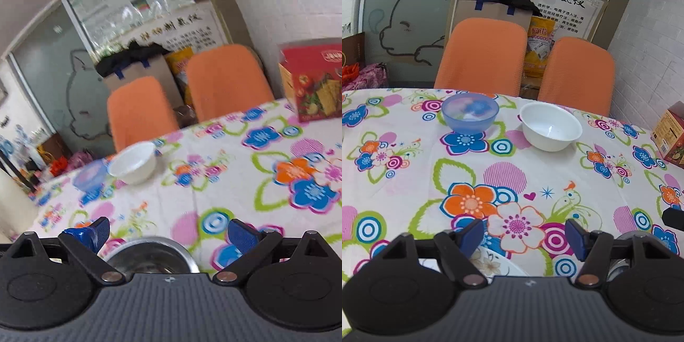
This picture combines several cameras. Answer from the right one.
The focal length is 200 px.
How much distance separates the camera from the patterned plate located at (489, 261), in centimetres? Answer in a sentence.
Measured from the camera, the patterned plate located at (489, 261) is 16.9 cm away.

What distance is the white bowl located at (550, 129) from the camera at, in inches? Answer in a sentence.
In this image, the depth of the white bowl located at (550, 129) is roughly 14.9 in.

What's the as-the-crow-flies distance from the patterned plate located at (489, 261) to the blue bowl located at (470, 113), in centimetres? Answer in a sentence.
The vector from the patterned plate located at (489, 261) to the blue bowl located at (470, 113) has a length of 27.8 cm.

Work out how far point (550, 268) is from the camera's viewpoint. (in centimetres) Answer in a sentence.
The camera sees point (550, 268) at a depth of 20.4 cm.

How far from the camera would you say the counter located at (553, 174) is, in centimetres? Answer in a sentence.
From the viewpoint of this photo, the counter located at (553, 174) is 30.7 cm away.

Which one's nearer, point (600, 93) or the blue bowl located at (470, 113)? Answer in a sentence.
Of the blue bowl located at (470, 113) and point (600, 93), the one nearer the lens is the blue bowl located at (470, 113).

